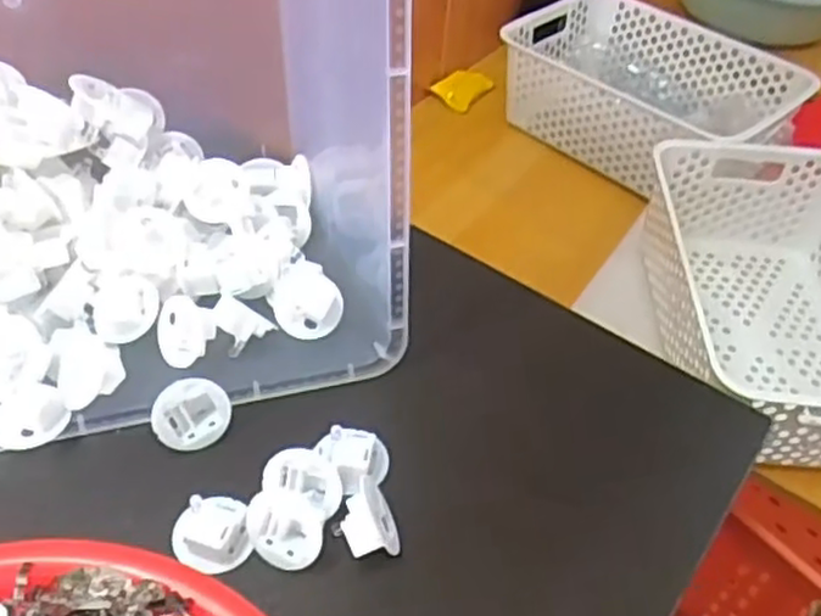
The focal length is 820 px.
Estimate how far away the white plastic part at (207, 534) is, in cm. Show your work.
Endpoints: (171, 544), (252, 544)
Real size ≈ 3.2 cm
Size in the image = 252 - 171 = 81 px
Depth = focal length · real size / size in the image = 820 · 3.2 / 81 = 32.4 cm
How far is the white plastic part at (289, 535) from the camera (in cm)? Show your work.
Endpoints: (285, 493), (285, 571)
Real size ≈ 3.1 cm
Size in the image = 571 - 493 = 78 px
Depth = focal length · real size / size in the image = 820 · 3.1 / 78 = 32.6 cm
